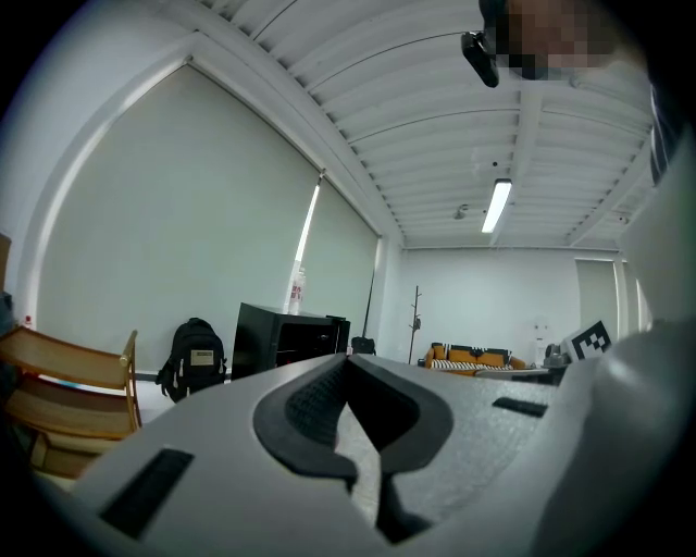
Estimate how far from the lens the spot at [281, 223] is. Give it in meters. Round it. 1.32
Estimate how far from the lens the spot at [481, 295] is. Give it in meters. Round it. 2.90
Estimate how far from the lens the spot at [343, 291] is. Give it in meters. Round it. 2.19
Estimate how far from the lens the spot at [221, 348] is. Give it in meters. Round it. 0.78
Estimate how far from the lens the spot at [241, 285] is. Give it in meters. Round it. 1.06
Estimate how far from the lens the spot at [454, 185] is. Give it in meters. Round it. 1.91
